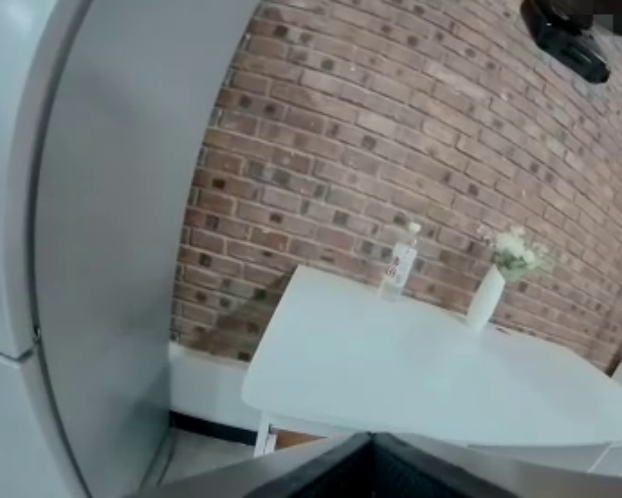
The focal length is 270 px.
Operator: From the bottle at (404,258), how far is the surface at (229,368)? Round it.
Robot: 66 cm
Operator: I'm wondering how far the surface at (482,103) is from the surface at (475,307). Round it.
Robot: 65 cm
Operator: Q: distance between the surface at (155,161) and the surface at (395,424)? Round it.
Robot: 61 cm
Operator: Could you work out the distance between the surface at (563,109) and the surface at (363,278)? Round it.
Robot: 97 cm
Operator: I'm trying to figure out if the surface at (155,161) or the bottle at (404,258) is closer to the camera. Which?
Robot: The surface at (155,161)
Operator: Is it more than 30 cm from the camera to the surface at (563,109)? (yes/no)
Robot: Yes
